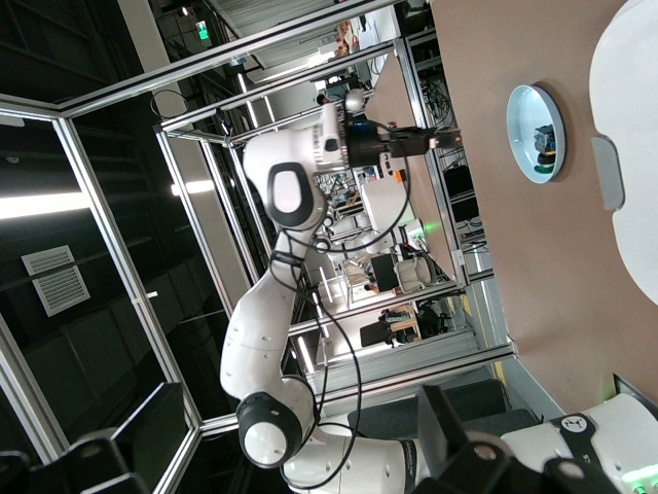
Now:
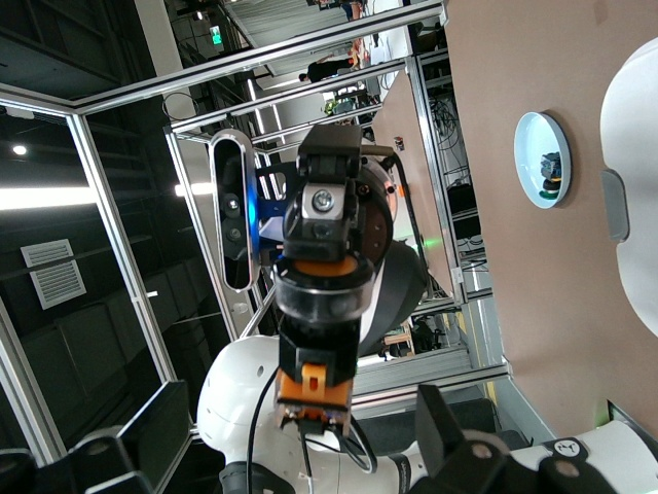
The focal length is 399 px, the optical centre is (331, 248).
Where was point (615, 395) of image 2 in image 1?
[620, 368]
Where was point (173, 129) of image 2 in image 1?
[163, 127]
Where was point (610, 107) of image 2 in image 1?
[597, 70]
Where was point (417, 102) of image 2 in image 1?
[409, 85]
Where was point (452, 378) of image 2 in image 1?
[460, 360]
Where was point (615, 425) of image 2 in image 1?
[622, 398]
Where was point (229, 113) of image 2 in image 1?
[219, 107]
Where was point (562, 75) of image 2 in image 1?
[552, 44]
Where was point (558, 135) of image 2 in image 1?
[550, 106]
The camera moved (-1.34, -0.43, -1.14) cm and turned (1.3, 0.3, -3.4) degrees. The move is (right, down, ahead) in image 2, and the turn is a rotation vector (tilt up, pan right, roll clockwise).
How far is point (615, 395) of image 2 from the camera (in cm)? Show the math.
In image 1: (620, 368)
Lens distortion: small
With the camera's turn undone = (620, 368) rotated by (-1.3, -0.3, 3.4) degrees = (611, 394)
Disparity in x = 611 - 615 = -4 px, too small to triangulate
Estimated depth ~ 71.4 cm
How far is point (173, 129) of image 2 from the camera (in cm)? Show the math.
In image 1: (163, 127)
Lens distortion: small
With the camera's turn undone = (163, 127) rotated by (-1.3, -0.3, 3.4) degrees = (169, 127)
Disparity in x = 169 - 173 = -4 px, too small to triangulate
Estimated depth ~ 189.7 cm
